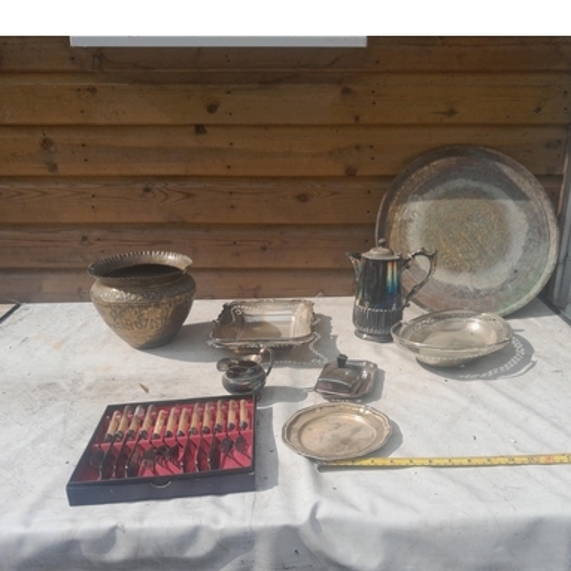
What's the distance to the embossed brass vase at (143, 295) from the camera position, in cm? 144.4 centimetres.
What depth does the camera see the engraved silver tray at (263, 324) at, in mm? 1646 millimetres.
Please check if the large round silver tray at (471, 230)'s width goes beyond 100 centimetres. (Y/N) N.
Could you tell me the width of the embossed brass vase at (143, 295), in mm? 202 millimetres.
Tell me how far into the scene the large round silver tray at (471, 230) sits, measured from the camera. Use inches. 67.2 inches.
